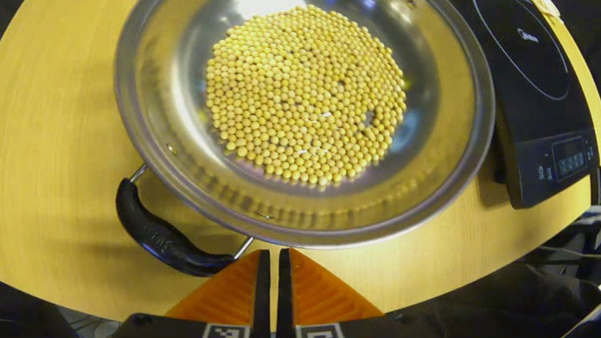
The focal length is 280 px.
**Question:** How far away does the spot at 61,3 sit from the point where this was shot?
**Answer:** 19.2 centimeters

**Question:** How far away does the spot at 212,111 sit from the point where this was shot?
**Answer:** 18.5 centimeters

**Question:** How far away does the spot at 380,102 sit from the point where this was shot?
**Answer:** 20.9 centimeters

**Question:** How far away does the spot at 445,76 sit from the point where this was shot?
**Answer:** 19.9 centimeters

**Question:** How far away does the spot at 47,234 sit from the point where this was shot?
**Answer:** 16.1 centimeters

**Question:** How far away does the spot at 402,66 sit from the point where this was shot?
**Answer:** 21.7 centimeters

